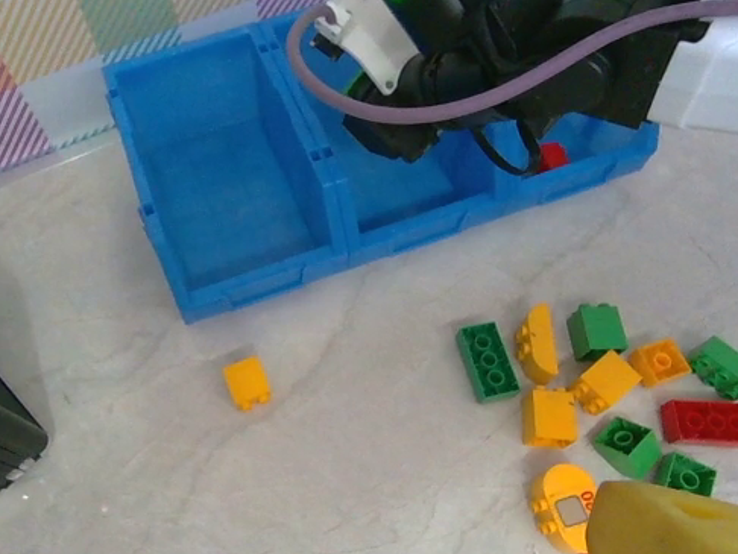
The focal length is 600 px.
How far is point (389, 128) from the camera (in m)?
0.439
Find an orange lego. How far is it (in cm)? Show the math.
Location: (246, 378)
Opposite edges: (239, 361), (255, 402)
Size in the image = sqrt((255 - 239)^2 + (402 - 361)^2) = 44 px
True size ≈ 3.7 cm
Depth = focal length * true size / size in the image = 600 * 3.7 / 44 = 50.5 cm
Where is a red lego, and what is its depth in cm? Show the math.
Location: (691, 421)
Opposite edges: (712, 445), (713, 401)
Size in the image = sqrt((713 - 712)^2 + (445 - 401)^2) = 44 px
True size ≈ 3.6 cm
Depth = focal length * true size / size in the image = 600 * 3.6 / 44 = 49.1 cm
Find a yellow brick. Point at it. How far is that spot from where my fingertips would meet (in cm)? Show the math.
Where the fingertips would meet: pixel (288, 515), depth ≈ 9.3 cm
Yellow brick: pixel (536, 334), depth ≈ 49.5 cm
Ahead = object depth - fingertip depth = 49.5 - 9.3 = 40.2 cm
Right of the fingertips ≈ 21.1 cm
Down from the fingertips ≈ 0.2 cm
Straight-line distance = sqrt(ahead^2 + right^2 + down^2) = sqrt(40.2^2 + 21.1^2 + 0.2^2) = 45.4 cm
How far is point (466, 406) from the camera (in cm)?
50.3
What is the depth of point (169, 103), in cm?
58.6
